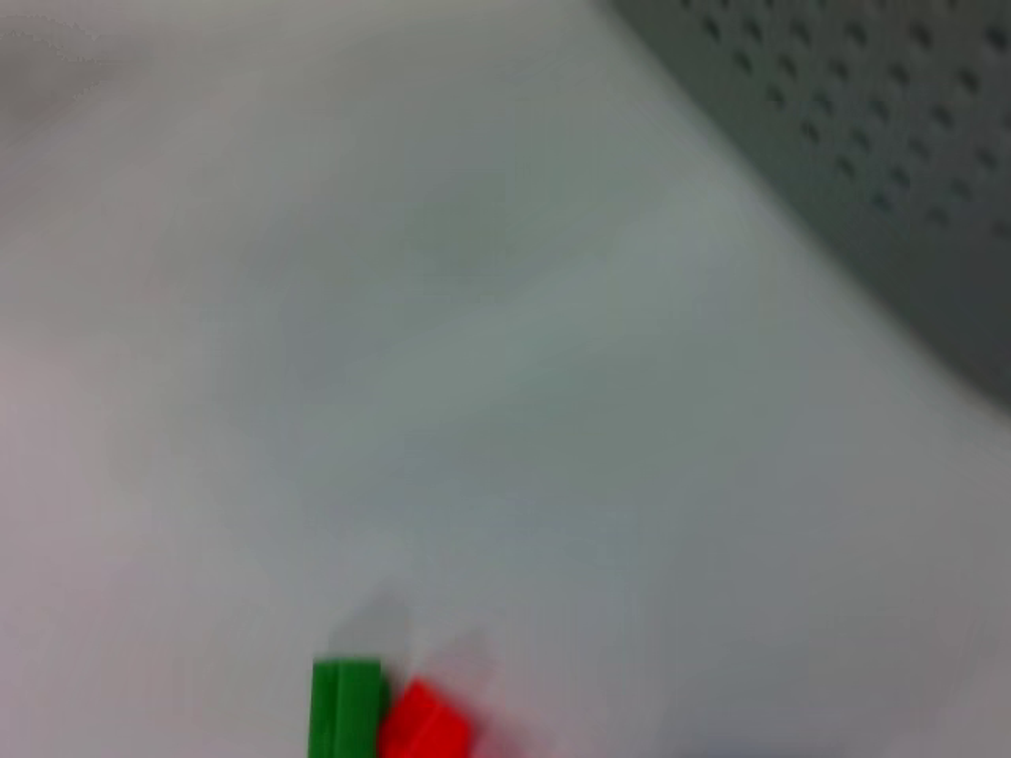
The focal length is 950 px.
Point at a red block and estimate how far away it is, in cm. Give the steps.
Position in the image: (422, 727)
Edges: (386, 719), (465, 719)
Size in the image = 465 − 386 = 79 px
Physical size ≈ 1.7 cm
Distance from the camera = focal length × physical size ÷ size in the image = 950 × 1.7 ÷ 79 = 20.4 cm
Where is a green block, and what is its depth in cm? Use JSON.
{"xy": [349, 706], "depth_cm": 19.7}
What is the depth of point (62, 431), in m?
0.230
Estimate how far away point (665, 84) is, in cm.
24.3
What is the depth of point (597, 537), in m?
0.218
